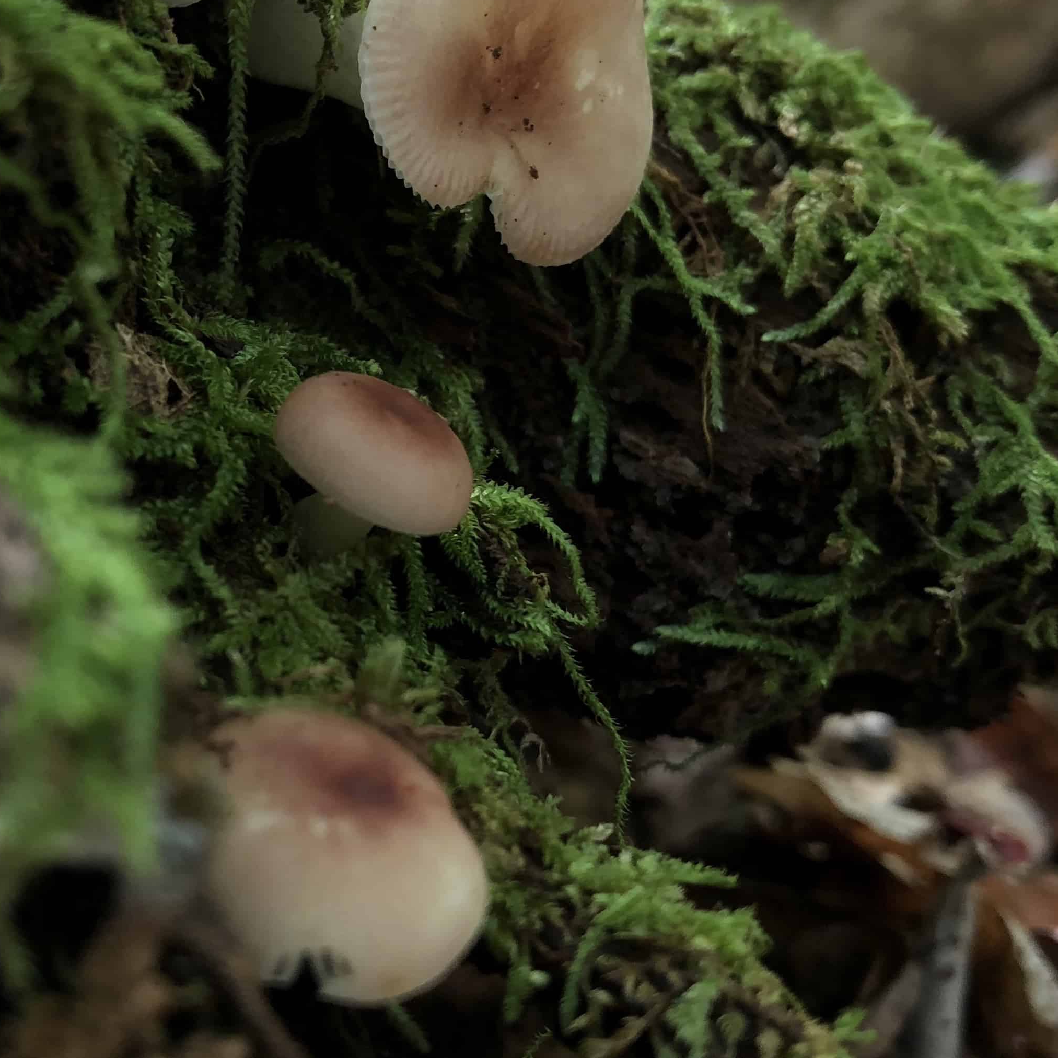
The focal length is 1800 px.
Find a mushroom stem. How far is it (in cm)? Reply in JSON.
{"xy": [301, 45], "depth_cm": 21.3}
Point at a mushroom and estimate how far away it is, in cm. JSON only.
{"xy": [513, 55], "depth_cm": 20.4}
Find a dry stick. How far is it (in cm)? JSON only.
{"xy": [943, 983], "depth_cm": 26.1}
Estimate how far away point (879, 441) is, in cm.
23.0
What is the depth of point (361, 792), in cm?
15.0
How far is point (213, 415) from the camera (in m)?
0.19
